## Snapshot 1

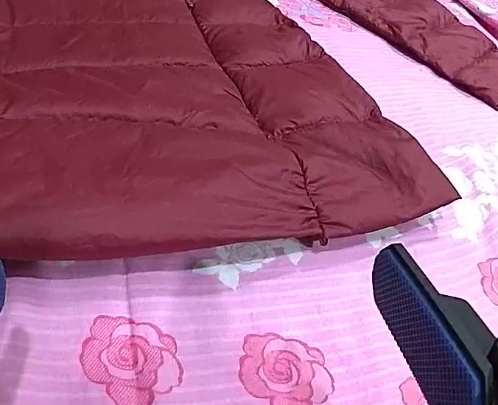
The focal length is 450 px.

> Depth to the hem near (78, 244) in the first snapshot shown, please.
Its depth is about 0.170 m.
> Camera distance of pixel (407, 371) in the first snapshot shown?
Its depth is about 0.186 m.
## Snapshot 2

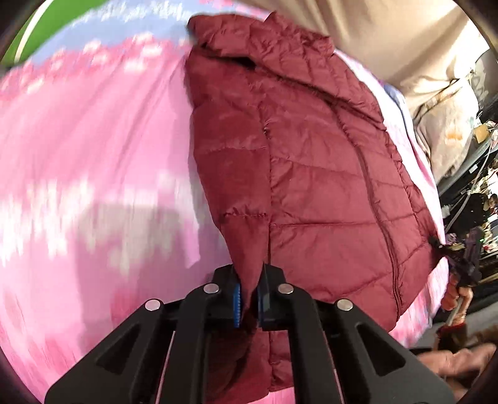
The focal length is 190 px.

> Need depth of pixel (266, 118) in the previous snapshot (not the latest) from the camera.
Around 0.269 m.
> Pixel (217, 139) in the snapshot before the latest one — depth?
Depth: 0.229 m.
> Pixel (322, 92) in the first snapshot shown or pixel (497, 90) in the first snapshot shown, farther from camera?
Farther: pixel (497, 90) in the first snapshot shown
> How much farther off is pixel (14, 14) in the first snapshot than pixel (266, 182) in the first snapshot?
That's about 0.083 m.
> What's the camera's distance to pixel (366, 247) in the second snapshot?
I'd estimate 0.172 m.
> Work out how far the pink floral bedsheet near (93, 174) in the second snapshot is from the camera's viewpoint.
Close to 0.124 m.
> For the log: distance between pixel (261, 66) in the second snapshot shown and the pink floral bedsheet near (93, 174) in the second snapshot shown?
About 0.214 m apart.
